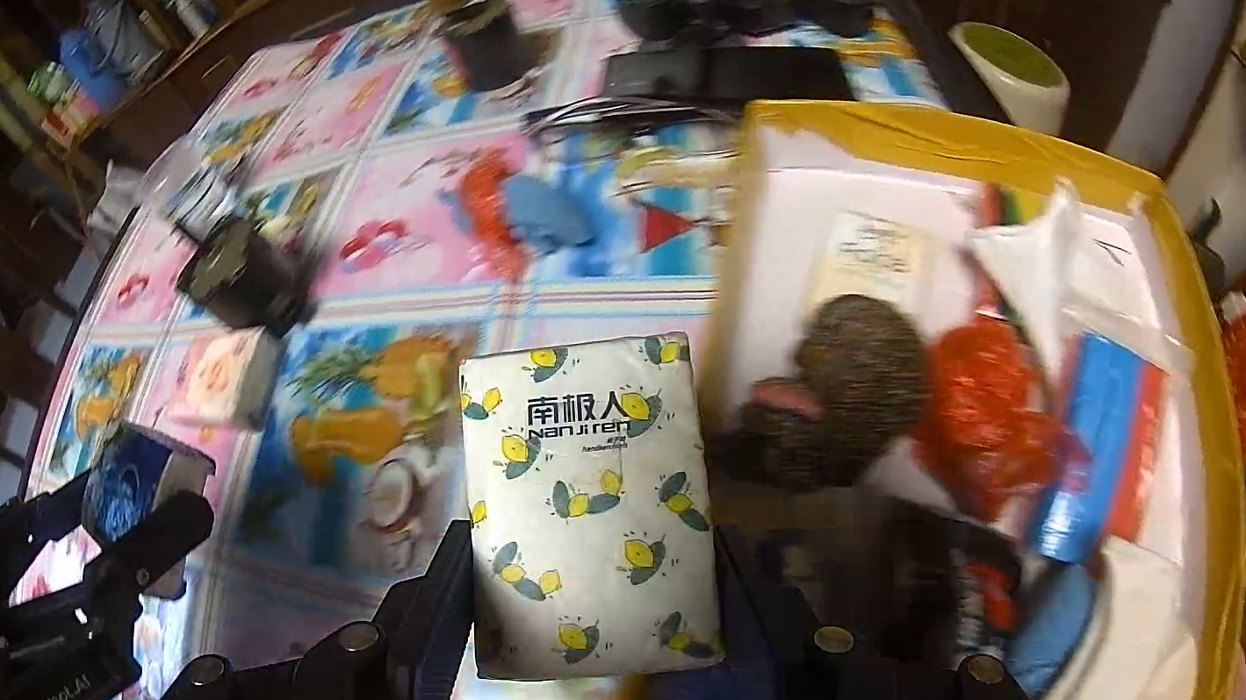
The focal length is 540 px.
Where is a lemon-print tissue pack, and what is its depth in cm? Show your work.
Location: (581, 442)
Edge pixels: (471, 518), (708, 499)
Apparent size = √((708 - 471)² + (518 - 499)²) = 238 px
Actual size ≈ 5.0 cm
Depth = focal length × actual size / apparent size = 540 × 5.0 / 238 = 11.3 cm
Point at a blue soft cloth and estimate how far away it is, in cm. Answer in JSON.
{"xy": [547, 220], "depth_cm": 24.3}
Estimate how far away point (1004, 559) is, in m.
0.136
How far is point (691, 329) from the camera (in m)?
0.229
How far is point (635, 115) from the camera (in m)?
0.286
